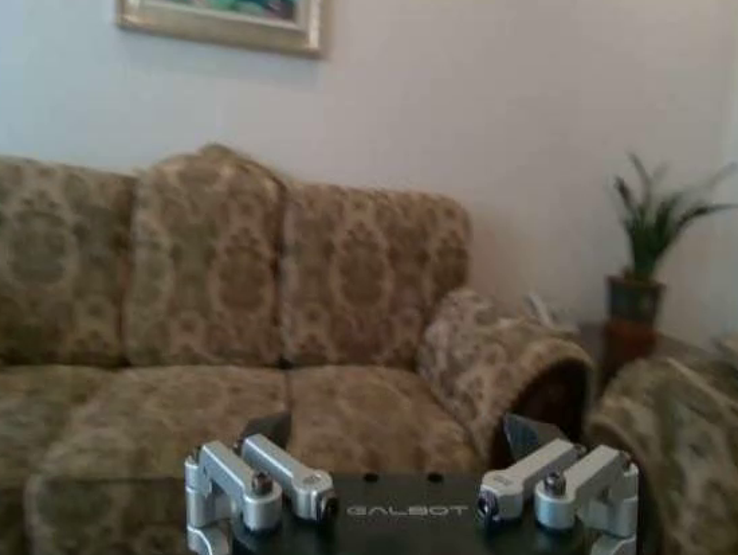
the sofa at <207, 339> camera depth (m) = 1.5
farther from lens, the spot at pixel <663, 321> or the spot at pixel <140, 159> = spot at pixel <663, 321>
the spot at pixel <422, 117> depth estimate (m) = 2.0
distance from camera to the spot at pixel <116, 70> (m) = 1.7
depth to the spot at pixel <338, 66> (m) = 1.9
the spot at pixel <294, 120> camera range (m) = 1.9
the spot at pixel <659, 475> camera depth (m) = 1.0
